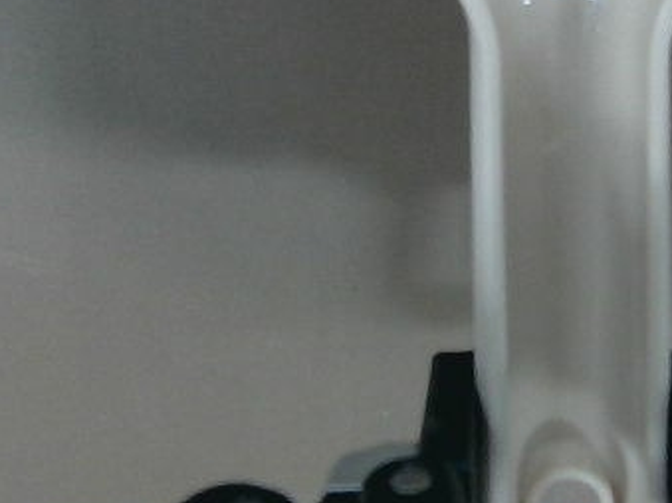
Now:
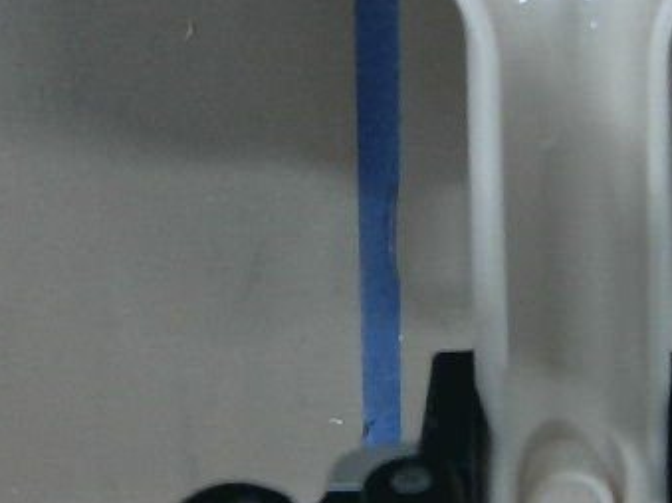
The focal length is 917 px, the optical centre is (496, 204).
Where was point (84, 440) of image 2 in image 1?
hidden
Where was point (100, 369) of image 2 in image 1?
hidden
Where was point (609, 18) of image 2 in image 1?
moved
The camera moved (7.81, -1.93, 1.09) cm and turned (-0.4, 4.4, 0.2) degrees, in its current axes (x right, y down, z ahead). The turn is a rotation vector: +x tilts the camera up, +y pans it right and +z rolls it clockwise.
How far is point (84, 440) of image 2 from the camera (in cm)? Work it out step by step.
Same point in image 1: hidden, so can't triangulate
Depth ≈ 23.0 cm
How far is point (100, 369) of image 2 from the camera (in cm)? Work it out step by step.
Same point in image 1: hidden, so can't triangulate
Depth ≈ 22.6 cm
